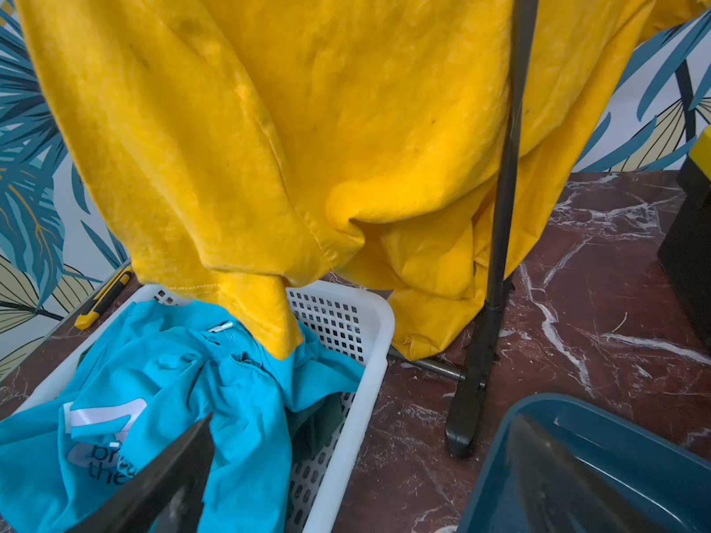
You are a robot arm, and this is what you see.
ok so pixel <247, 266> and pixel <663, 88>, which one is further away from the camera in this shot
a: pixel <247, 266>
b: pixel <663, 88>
b
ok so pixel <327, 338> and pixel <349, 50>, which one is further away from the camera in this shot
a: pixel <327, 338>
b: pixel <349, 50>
a
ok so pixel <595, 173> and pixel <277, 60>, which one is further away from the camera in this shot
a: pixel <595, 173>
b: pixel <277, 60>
a
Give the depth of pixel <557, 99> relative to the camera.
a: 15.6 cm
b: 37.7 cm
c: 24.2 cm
c
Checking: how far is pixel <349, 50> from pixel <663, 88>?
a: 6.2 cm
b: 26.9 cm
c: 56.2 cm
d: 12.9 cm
c
